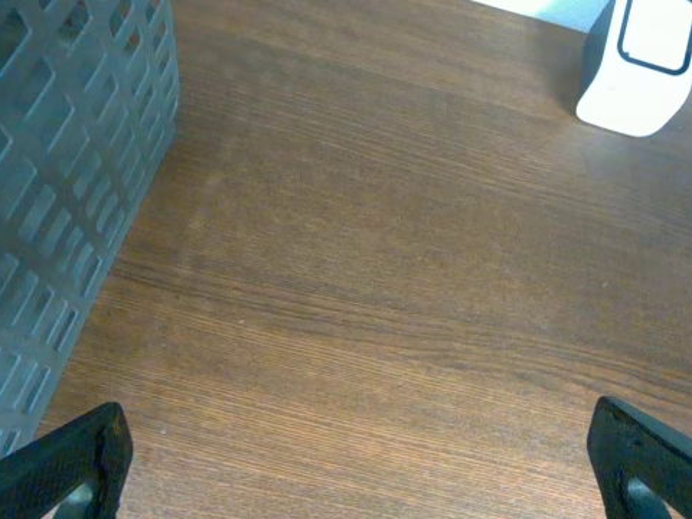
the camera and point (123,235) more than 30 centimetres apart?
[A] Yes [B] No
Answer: A
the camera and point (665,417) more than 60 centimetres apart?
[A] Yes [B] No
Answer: B
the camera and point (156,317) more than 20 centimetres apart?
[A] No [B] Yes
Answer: B
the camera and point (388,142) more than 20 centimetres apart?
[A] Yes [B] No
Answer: A
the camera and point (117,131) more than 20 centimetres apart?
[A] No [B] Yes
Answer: B
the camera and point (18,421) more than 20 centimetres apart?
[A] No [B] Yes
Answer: B
